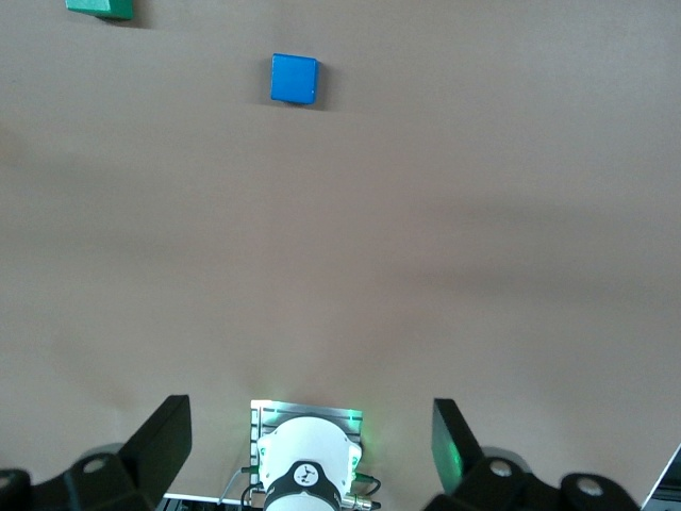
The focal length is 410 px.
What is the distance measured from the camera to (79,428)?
753 mm

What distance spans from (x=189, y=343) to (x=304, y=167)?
34.9cm

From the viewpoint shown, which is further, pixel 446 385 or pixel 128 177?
pixel 446 385

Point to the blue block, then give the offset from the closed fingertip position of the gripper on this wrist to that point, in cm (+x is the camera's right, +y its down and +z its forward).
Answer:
(293, 79), offset (-4.7, -26.5, 30.9)

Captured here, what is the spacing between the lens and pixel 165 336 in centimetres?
67.0

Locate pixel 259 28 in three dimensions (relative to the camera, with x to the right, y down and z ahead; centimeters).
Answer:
(-10.2, -27.6, 49.4)

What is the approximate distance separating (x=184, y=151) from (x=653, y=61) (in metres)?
0.602

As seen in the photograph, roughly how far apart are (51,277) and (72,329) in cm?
9.5

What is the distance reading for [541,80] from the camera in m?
0.508

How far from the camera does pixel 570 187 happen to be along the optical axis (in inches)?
22.03

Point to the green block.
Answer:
(100, 7)

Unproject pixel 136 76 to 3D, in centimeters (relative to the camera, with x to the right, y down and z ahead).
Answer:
(-26.2, -22.9, 51.7)

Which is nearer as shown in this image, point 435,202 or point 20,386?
point 435,202

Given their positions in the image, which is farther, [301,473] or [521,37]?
[301,473]

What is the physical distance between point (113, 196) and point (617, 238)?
72.3cm

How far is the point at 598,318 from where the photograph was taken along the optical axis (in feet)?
2.096

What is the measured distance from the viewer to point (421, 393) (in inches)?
27.70

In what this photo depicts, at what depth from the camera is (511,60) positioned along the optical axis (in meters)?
0.500

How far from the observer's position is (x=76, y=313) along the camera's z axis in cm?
65.6
